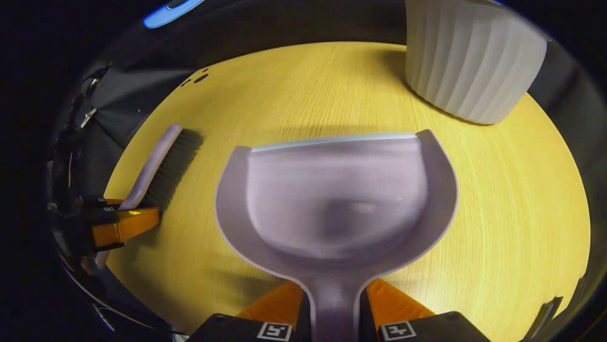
The distance of the point at (x=358, y=216) from the lilac dustpan near (x=336, y=205) is about 2.2 centimetres.
The point at (x=303, y=57) and the point at (x=279, y=295) sit about 42.9 centimetres from each other.
The point at (x=211, y=256) has a depth from the camera of 16.1 centimetres.
